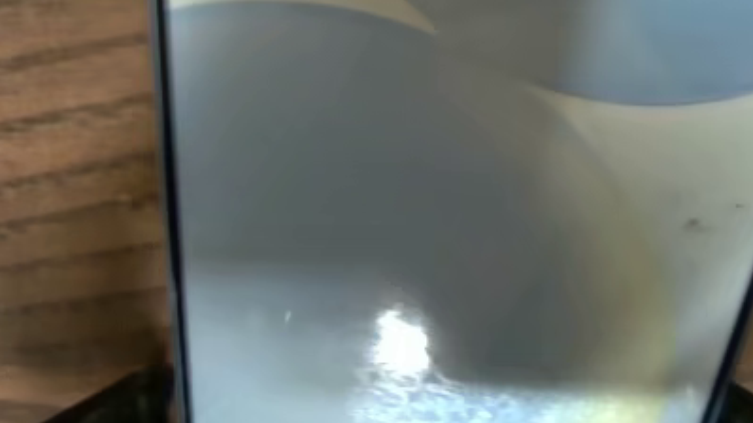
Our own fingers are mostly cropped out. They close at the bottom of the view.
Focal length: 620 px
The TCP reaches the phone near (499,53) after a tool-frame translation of 0.8 cm right, 5.5 cm up and 0.0 cm forward.
